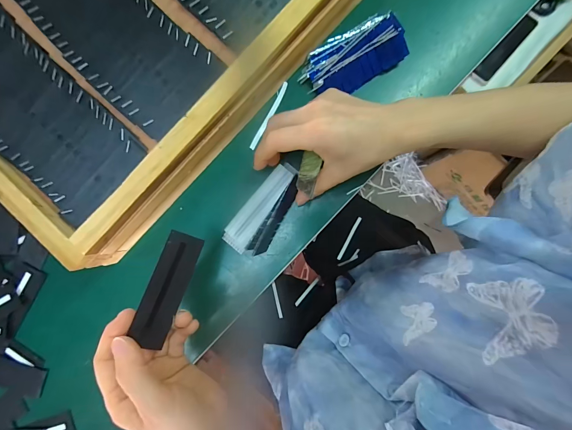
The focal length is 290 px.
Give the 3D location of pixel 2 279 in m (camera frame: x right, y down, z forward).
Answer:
(-0.301, 0.068, 0.316)

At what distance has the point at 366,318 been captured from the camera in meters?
0.27

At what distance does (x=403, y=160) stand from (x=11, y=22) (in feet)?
3.23

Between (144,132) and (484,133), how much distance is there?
0.29m

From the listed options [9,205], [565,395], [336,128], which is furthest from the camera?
[9,205]

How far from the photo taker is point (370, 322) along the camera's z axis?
264 mm

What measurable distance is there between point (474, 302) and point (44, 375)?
41.2cm

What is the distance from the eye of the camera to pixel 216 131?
0.893 feet

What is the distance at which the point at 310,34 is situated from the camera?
0.27 meters

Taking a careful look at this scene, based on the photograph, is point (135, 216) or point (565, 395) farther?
point (135, 216)

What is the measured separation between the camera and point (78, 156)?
0.871 feet

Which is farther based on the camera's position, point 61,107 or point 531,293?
point 61,107

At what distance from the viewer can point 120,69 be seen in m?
0.27

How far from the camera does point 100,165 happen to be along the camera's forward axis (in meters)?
0.26

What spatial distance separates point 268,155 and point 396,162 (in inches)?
34.12

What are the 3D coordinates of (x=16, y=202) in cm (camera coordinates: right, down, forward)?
(-23.4, -1.1, 25.9)

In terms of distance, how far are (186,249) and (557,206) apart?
267 mm

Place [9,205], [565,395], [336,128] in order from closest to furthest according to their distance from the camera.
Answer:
[565,395] → [336,128] → [9,205]

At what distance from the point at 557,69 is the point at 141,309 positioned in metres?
0.92

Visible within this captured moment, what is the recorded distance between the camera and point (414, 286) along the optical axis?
24.4 centimetres

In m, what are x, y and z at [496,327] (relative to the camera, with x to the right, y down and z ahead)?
(0.129, 0.069, 0.180)

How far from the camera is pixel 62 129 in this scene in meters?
0.27
